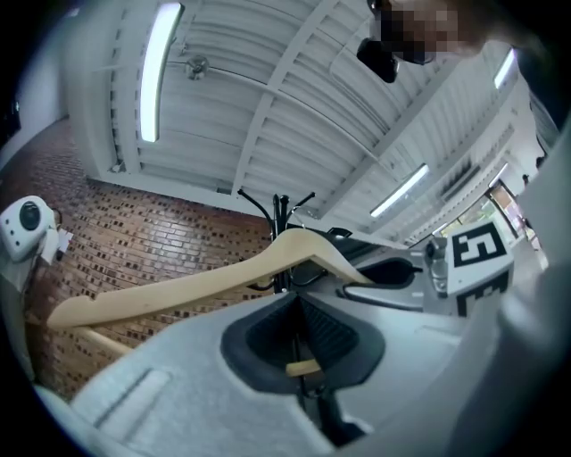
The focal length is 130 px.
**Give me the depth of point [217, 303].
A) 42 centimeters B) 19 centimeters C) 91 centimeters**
C

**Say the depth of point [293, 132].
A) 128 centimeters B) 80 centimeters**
A

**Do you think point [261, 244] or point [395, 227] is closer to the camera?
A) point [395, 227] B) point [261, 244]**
B

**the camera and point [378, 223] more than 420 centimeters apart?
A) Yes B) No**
B

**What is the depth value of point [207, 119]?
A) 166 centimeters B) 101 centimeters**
B

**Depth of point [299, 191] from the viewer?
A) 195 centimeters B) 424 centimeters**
A

